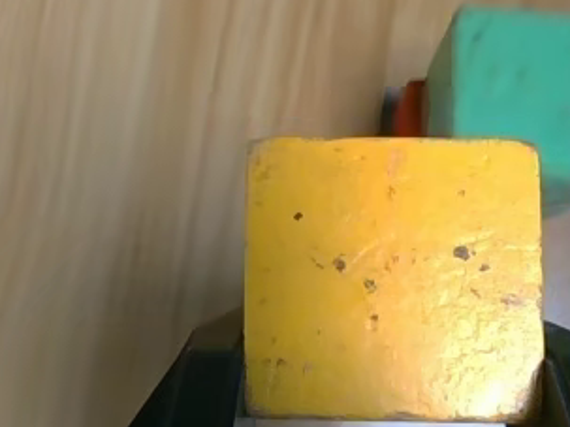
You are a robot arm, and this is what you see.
Along the camera's viewing axis, point (181, 207) is 251 millimeters out.
A straight line from point (311, 14) to point (202, 254) would be 93 millimeters long.
Out of point (311, 14) and point (520, 123), the one further from the camera is point (311, 14).
Straight-line distance, point (463, 266) to point (520, 123): 83 millimeters.
The distance from the camera to point (437, 79) is 200 millimeters.
From where the picture was taken, point (19, 277) is about 245 millimeters away.
The depth of point (202, 254) is 247 millimeters.
The range from the camera to point (463, 266) is 103 millimeters.
